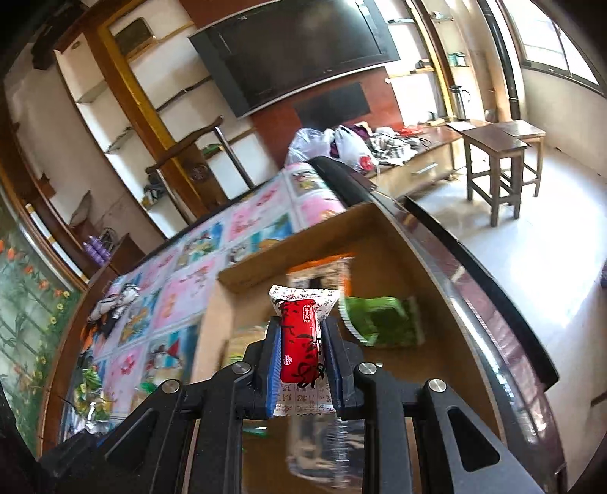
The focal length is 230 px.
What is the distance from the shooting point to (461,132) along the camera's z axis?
0.928m

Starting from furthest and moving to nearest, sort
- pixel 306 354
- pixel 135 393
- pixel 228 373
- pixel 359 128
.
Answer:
pixel 359 128 → pixel 135 393 → pixel 306 354 → pixel 228 373

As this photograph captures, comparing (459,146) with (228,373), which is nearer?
(228,373)

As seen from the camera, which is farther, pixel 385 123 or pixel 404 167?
pixel 385 123

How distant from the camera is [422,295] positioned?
0.522 feet

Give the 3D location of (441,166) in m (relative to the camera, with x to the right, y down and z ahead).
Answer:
(0.987, -0.669, 1.307)

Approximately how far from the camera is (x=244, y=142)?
1.370m

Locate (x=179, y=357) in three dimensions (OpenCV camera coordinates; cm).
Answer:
(-15.8, 12.4, 25.8)

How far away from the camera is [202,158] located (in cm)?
96.0

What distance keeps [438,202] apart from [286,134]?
110.1cm

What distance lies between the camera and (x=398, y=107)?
4.594 ft

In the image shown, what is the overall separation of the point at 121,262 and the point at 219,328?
5.318 ft

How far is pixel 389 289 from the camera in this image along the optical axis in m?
0.189

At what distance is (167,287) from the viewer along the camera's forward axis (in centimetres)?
40.7

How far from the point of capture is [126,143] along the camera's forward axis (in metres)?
1.082

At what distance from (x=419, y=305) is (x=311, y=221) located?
19.8 centimetres

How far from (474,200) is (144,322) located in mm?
1717

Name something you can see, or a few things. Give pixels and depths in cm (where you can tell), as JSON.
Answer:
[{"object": "green packet", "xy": [383, 321], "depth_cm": 14.7}, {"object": "open box", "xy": [227, 304], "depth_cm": 26.8}, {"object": "large dark television", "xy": [296, 49]}, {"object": "small red sweet", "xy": [299, 342], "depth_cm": 10.5}]
